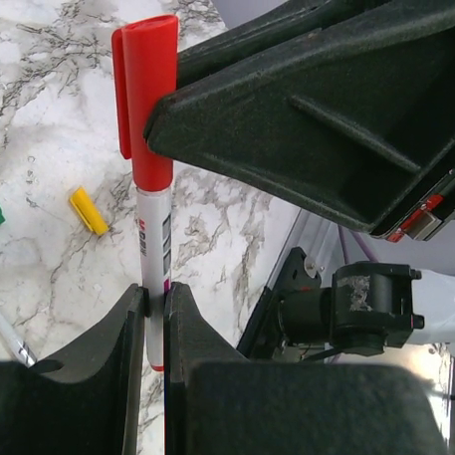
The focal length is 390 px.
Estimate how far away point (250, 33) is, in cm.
9.6
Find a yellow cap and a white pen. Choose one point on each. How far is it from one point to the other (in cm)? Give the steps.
Yellow cap: pixel (85, 206), depth ≈ 31.7 cm
White pen: pixel (14, 342), depth ≈ 26.2 cm
Offset in the image plane ≈ 10.3 cm
Depth offset = 31.7 − 26.2 = 5.5 cm
Straight-line distance = √(offset in the image plane² + depth offset²) = √(10.3² + 5.5²) = 11.7 cm
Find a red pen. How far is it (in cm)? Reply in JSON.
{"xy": [144, 45], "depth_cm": 7.8}
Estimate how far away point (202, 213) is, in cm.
42.3
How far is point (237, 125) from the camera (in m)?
0.096
